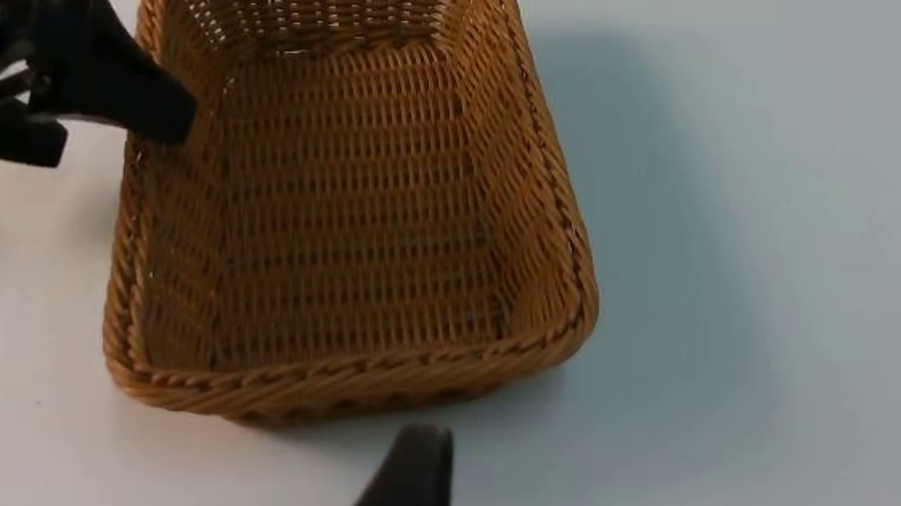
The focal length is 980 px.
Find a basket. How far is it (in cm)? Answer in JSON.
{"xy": [358, 236], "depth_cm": 49.6}
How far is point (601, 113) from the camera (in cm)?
57.3
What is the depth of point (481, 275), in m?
0.481
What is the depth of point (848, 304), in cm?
48.6
